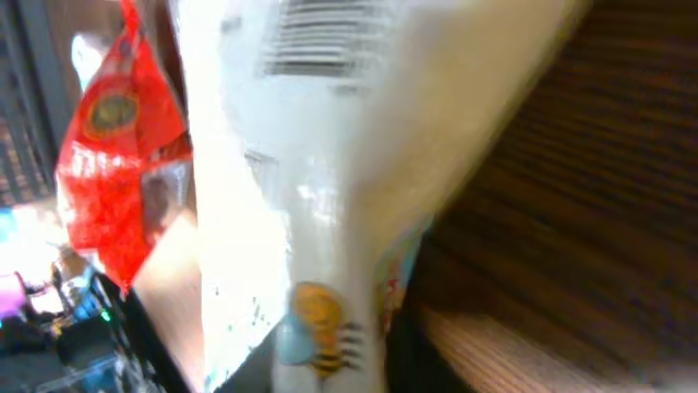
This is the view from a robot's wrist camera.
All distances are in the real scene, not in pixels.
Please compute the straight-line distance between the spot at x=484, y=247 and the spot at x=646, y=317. 3.4 cm.
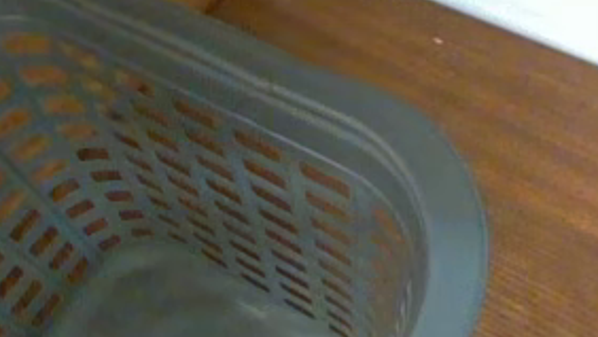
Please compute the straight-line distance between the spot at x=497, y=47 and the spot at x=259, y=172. 35.2 cm.
